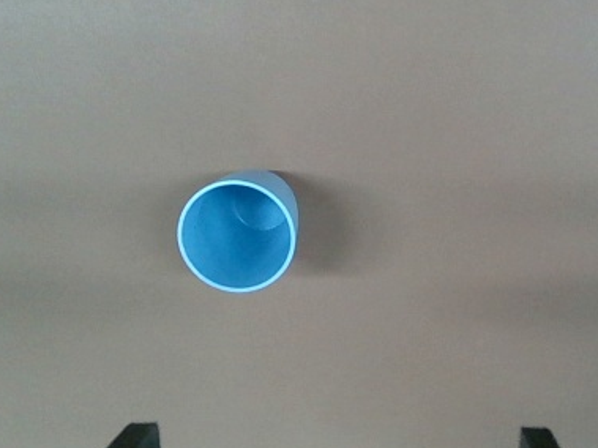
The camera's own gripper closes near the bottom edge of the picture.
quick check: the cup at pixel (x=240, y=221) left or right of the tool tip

Left

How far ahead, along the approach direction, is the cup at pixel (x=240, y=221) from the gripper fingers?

About 13.7 in

